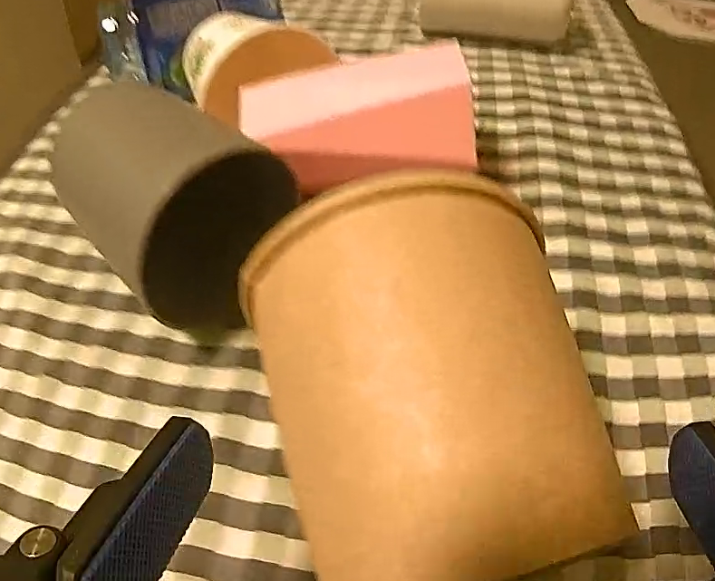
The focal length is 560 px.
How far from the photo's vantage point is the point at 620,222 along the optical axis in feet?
0.74

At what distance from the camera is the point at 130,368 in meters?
0.20

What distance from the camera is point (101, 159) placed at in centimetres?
18.0

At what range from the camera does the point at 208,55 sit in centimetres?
23.8

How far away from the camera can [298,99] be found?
216mm

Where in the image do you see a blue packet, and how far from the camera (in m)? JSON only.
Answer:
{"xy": [188, 18], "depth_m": 0.279}

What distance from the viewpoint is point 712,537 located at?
7.9 cm

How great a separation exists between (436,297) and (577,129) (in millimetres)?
214

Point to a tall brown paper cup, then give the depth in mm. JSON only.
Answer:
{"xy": [433, 408], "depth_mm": 102}

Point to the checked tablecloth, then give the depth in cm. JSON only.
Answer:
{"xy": [7, 363], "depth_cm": 19.7}

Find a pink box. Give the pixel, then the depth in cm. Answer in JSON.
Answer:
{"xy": [370, 118], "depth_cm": 20.9}

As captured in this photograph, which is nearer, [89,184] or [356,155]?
[89,184]

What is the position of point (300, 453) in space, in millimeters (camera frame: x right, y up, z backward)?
(-13, -35, -117)

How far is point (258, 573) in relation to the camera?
0.473 ft

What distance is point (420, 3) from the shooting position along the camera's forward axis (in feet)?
1.08

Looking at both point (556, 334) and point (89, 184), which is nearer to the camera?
point (556, 334)

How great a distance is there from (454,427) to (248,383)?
0.10m

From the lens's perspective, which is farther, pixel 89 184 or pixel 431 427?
pixel 89 184

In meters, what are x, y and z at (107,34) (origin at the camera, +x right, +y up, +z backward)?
(-0.150, 0.143, -0.276)

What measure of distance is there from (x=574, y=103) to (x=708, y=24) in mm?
860
